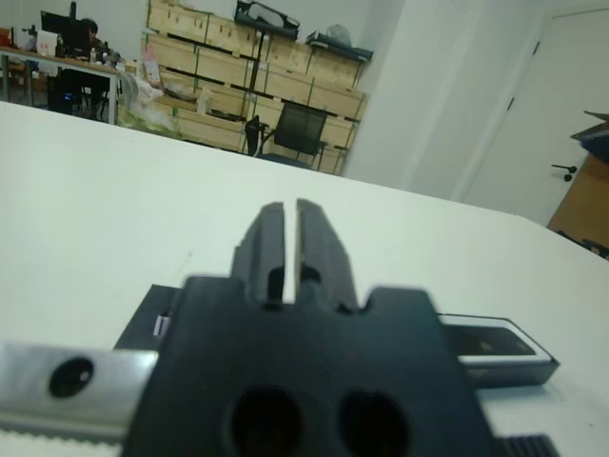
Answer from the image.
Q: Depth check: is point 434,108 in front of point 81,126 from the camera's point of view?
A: No.
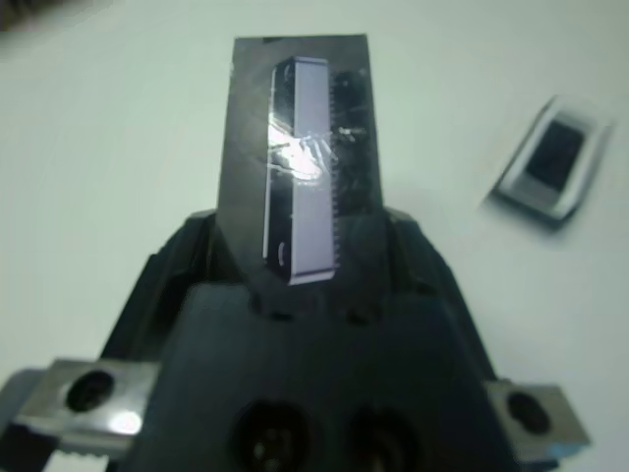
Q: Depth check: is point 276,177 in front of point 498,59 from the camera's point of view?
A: Yes.
